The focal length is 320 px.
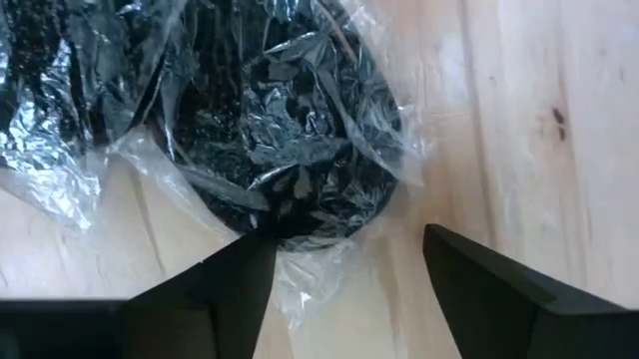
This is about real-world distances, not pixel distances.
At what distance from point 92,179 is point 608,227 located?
0.590ft

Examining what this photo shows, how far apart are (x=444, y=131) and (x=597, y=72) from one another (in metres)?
0.047

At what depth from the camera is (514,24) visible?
9.8 cm

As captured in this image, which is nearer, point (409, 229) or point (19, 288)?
point (409, 229)

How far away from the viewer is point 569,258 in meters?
0.107

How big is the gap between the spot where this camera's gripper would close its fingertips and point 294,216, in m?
0.020

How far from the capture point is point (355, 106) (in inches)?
3.99

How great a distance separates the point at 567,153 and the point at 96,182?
163 mm

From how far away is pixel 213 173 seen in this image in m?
0.110

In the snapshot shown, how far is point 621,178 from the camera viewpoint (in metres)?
0.102

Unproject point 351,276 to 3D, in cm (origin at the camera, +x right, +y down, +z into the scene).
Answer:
(1.1, 3.5, 11.6)

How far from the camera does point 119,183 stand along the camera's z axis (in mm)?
120

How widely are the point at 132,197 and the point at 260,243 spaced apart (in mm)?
63

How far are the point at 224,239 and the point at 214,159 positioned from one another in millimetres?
31

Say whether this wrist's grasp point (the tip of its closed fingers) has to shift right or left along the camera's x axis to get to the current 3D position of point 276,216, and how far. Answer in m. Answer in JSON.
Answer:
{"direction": "left", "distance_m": 0.025}

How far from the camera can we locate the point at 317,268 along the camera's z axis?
117mm

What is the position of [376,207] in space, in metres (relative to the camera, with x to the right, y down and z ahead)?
(0.019, 0.009, 0.108)

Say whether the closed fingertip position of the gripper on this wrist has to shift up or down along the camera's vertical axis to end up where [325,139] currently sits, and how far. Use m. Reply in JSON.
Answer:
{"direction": "up", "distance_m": 0.032}

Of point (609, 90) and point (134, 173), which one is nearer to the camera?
point (609, 90)

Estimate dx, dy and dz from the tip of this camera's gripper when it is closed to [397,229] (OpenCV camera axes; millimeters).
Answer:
(16, -1, 3)

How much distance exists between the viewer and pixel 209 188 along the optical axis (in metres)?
0.111

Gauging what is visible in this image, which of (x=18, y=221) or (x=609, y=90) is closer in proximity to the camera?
(x=609, y=90)

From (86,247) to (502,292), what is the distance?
0.142 metres

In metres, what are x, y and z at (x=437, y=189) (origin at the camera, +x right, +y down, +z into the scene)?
(0.039, 0.003, 0.108)

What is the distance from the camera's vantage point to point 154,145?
11.2cm
